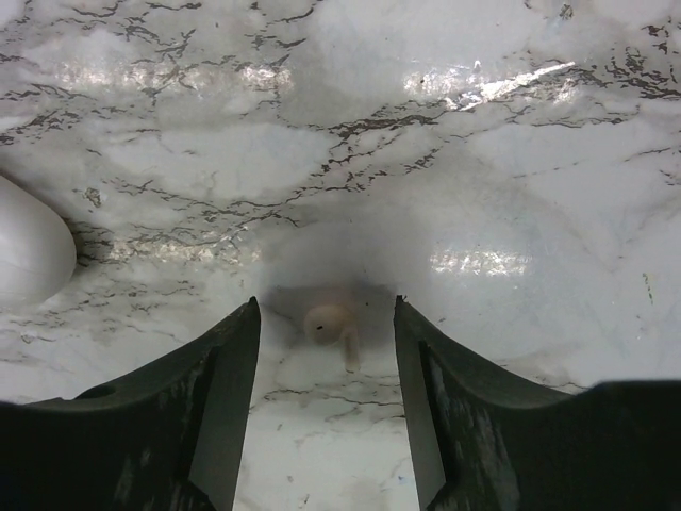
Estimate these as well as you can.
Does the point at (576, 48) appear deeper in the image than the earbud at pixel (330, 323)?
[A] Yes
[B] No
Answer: B
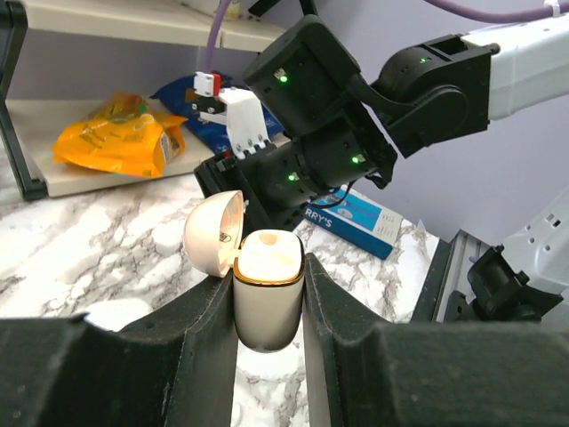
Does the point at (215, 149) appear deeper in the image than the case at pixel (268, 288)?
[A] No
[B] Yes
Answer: B
